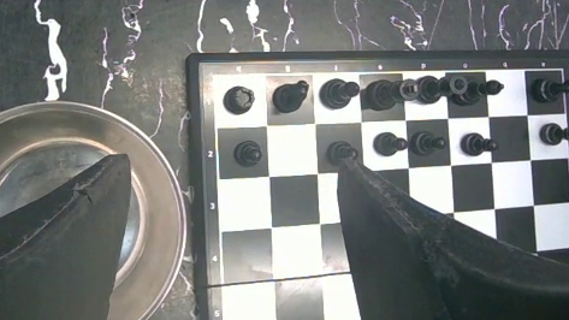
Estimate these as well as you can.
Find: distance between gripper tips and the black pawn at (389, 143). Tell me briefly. Approximately 8.2 inches.
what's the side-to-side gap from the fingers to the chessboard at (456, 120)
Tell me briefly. Approximately 5.9 inches to the right.
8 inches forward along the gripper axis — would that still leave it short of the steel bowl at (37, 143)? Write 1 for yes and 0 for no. 0
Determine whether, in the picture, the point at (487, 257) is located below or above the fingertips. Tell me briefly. The point at (487, 257) appears below the fingertips in the picture.
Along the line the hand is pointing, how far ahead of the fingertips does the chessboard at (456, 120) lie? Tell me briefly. Close to 5.4 inches.
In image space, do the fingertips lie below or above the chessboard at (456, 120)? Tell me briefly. In the image, the fingertips are below the chessboard at (456, 120).
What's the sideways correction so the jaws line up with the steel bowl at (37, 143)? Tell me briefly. Roughly 4.6 inches to the left.
